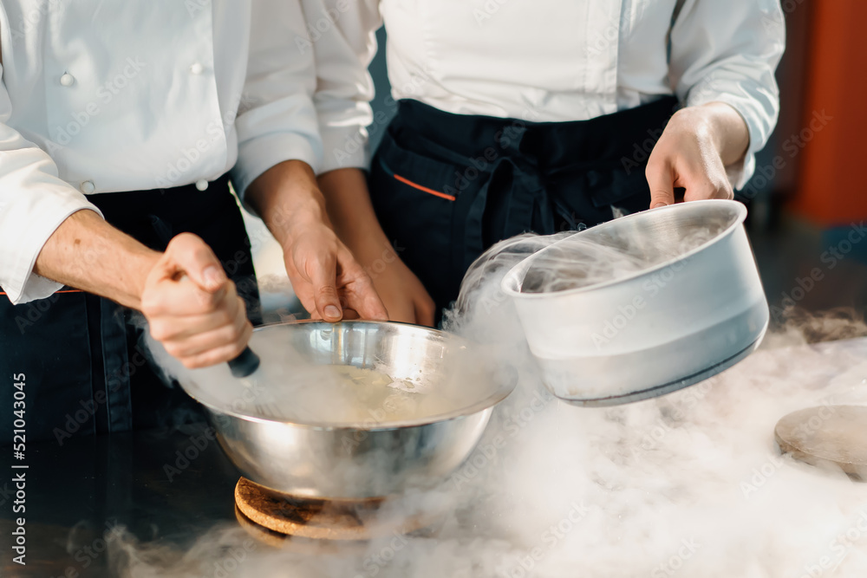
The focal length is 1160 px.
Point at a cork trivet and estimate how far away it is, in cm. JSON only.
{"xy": [320, 516], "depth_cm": 107.1}
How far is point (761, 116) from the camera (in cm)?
147.0
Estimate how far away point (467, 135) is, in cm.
149.7
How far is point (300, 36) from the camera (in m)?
1.506
